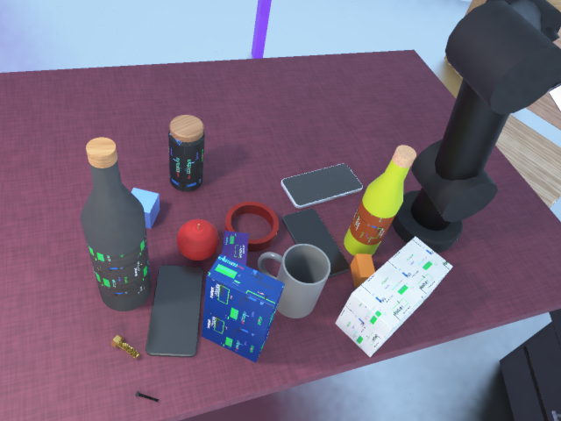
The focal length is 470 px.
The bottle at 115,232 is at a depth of 0.558 m.
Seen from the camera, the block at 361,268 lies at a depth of 0.779 m.
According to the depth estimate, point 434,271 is 0.720 m from the camera.
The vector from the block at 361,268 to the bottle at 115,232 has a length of 0.405 m.
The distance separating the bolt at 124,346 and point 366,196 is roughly 0.425 m.
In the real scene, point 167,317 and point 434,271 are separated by 0.409 m, point to point.
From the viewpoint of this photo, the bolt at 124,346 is 0.656 m away.
